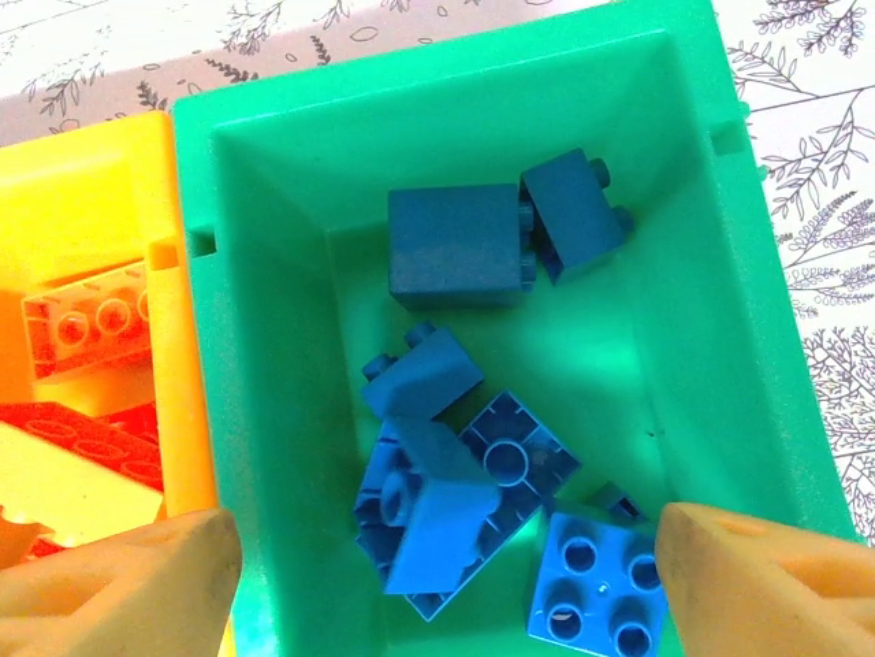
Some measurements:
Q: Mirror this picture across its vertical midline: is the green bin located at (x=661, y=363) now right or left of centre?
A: left
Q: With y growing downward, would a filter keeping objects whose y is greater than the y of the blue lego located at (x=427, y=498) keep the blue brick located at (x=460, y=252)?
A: no
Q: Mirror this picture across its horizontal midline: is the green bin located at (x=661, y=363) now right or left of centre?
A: right
